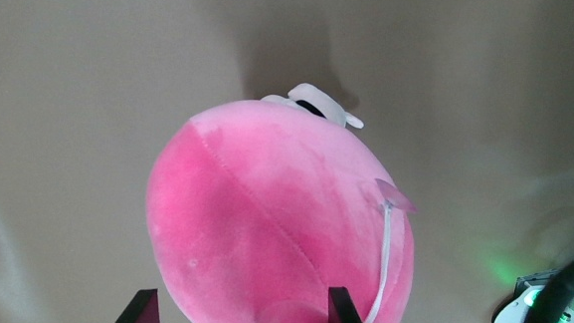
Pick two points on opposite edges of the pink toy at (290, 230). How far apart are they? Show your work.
Physical span ≈ 12.1 cm
Edges: (175, 301), (386, 172)
Span in the image = √((386 - 175)² + (301 - 172)²) = 247 px
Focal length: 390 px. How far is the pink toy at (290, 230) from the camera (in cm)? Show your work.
Depth = focal length · physical span / span in the image = 390 · 12.1 / 247 = 19.1 cm
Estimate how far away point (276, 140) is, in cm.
19.2
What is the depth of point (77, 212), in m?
0.565
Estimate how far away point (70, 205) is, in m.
0.559
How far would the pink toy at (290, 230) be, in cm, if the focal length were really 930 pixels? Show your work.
Depth = focal length · physical span / span in the image = 930 · 12.1 / 247 = 45.6 cm
